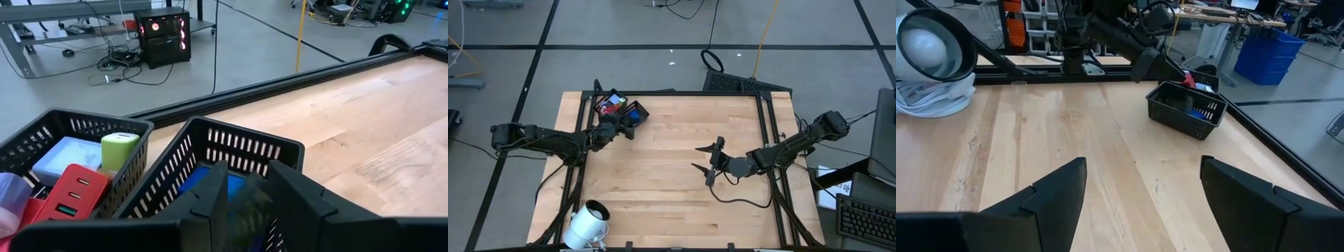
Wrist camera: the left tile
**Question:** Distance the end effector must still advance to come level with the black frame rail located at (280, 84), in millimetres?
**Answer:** The forward distance from the fingertips along the tool axis to the black frame rail located at (280, 84) is 267 mm.

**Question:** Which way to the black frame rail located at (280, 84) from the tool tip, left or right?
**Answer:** Horizontally, the black frame rail located at (280, 84) is offset from the gripper to the right.

